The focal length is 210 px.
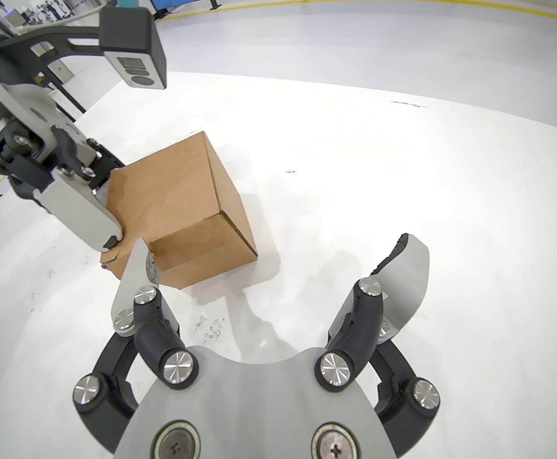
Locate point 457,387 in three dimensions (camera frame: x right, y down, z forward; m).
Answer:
(0.107, 0.094, 0.123)

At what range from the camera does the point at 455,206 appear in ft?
0.557

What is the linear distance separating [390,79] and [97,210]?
1.645 m

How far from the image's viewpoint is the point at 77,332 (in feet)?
0.649

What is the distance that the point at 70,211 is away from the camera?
0.373 ft

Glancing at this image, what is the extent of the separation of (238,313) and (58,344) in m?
0.202

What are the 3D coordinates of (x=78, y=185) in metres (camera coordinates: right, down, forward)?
(-0.123, -0.027, 0.119)

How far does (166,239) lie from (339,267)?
0.413ft

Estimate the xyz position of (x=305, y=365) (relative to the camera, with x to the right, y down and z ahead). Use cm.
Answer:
(0.7, 3.9, 6.1)

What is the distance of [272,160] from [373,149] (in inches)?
4.18

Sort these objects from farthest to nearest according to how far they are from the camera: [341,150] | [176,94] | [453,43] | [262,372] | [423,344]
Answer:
[453,43], [176,94], [341,150], [423,344], [262,372]

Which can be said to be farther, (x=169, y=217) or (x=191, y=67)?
(x=191, y=67)

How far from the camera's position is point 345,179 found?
0.672 feet

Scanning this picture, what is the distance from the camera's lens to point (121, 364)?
0.229 ft

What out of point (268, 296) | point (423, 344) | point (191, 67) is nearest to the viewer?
point (423, 344)

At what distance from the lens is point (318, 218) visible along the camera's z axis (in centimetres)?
19.4

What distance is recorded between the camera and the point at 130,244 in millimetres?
126

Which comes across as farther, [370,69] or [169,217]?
[370,69]

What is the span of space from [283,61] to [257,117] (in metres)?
1.762

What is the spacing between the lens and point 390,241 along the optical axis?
170mm

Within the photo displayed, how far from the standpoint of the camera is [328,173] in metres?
0.212

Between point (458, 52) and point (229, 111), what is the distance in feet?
5.937

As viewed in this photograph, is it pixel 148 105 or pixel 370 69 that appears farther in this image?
pixel 370 69
